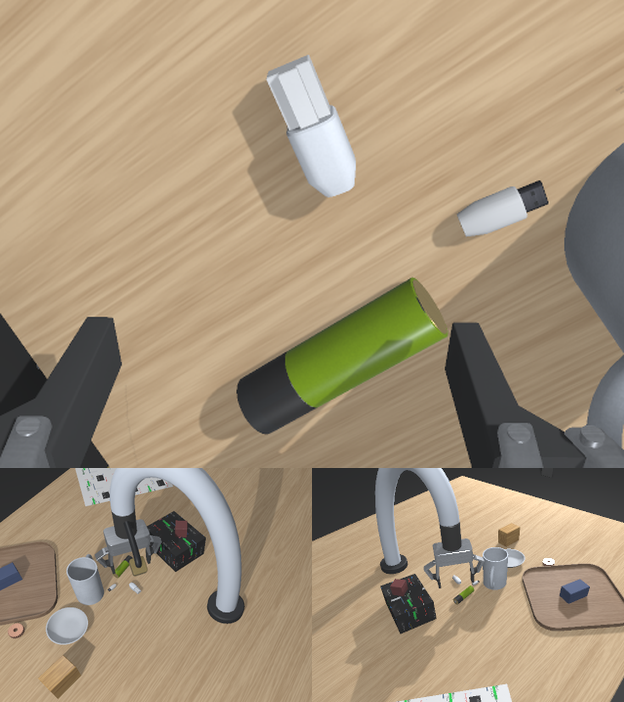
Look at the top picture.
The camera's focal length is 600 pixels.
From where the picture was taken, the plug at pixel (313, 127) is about 15.2 cm away.
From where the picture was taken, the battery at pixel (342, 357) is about 18.4 cm away.
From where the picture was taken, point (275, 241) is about 18.5 cm away.
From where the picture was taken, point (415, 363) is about 21.0 cm away.
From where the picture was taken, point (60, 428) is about 12.5 cm away.
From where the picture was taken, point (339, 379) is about 18.6 cm away.
